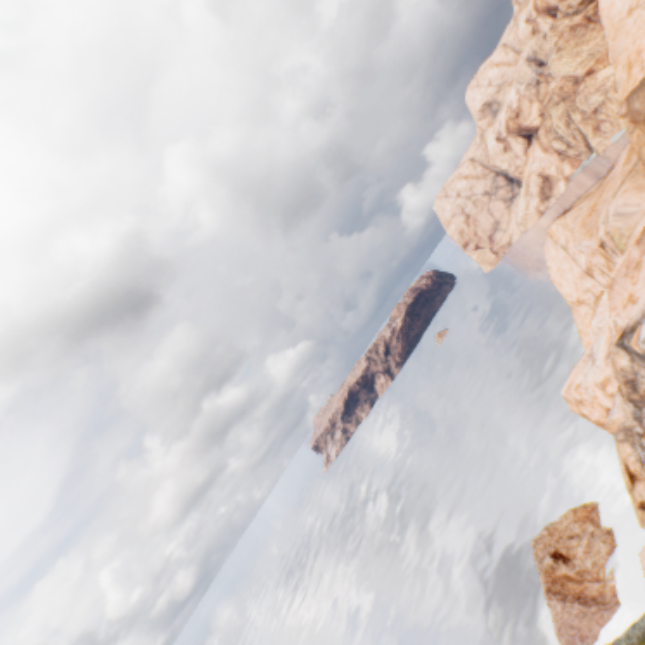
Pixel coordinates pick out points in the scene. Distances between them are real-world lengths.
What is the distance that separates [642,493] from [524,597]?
694 inches

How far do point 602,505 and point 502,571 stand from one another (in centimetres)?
1538

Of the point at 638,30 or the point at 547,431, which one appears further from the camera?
the point at 547,431

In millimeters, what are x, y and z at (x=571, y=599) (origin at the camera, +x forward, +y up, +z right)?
(48832, -22259, 20465)

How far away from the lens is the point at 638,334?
14.9 m

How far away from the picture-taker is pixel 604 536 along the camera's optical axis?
51.2 metres

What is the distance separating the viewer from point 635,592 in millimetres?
44809

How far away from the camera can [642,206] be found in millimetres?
30274

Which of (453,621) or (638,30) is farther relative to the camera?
(453,621)

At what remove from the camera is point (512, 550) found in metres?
64.8

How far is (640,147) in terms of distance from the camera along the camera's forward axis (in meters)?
30.1

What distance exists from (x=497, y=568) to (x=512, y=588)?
5.27m

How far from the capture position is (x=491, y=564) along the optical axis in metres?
67.3

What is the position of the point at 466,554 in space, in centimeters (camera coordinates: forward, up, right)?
(7491, -2892, 1835)

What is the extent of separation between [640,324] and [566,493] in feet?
173

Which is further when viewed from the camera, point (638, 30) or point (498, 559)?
point (498, 559)

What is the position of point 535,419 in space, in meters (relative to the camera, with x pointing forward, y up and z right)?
(79.91, -12.79, 29.65)

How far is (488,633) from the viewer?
5966cm

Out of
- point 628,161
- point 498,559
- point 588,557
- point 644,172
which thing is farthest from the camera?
point 498,559

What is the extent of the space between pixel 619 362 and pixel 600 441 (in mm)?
50273

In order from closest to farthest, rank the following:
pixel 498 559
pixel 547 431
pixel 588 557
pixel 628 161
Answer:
pixel 628 161 → pixel 588 557 → pixel 498 559 → pixel 547 431

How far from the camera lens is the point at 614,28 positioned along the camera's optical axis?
33729 mm

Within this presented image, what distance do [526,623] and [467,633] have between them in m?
10.5
